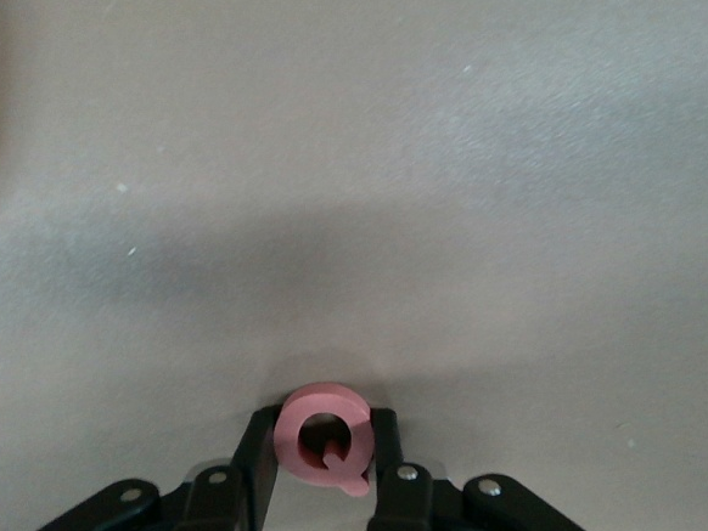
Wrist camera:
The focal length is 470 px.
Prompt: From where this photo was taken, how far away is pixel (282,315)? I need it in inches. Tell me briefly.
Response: Roughly 6.1 inches from the viewpoint.

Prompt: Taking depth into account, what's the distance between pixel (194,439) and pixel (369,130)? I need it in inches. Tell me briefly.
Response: It comes to 4.7 inches.

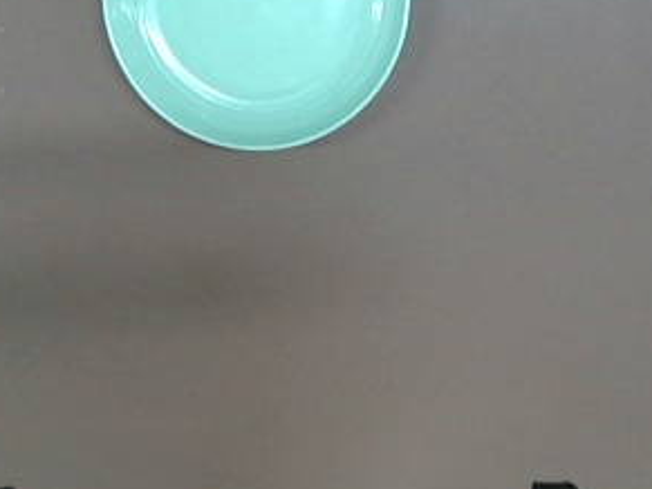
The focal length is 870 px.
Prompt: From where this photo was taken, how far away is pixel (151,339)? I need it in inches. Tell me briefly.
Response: Roughly 25.1 inches from the viewpoint.

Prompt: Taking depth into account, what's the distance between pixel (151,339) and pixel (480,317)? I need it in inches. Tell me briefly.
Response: It comes to 9.4 inches.

